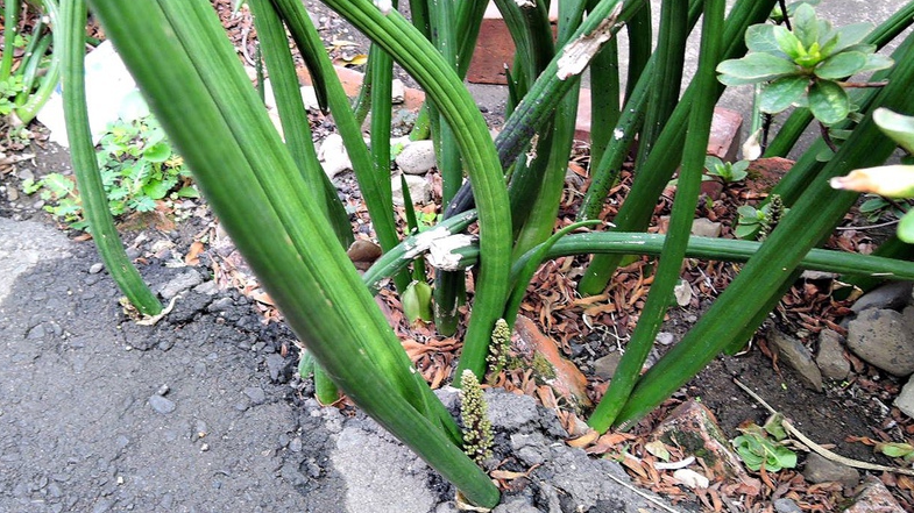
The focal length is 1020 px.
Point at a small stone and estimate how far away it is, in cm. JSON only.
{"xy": [700, 439], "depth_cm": 73.6}
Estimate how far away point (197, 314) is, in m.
0.871
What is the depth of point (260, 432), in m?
0.770
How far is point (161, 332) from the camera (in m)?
0.855
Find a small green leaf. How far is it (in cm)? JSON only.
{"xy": [755, 68], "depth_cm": 57.7}
